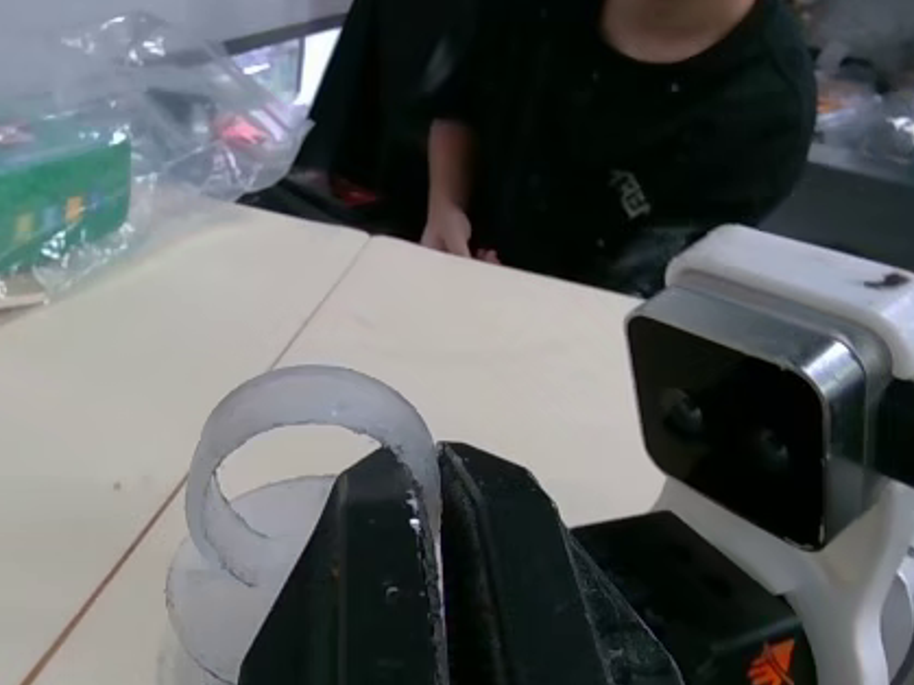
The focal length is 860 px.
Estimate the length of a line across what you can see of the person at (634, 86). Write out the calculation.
True span ≈ 44.3 cm
Edges: (422, 79), (815, 92)
Span in the image = √((815 − 422)² + (92 − 79)²) = 393 px
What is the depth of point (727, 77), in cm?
84.7
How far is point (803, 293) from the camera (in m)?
0.139
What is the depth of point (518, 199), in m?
0.955
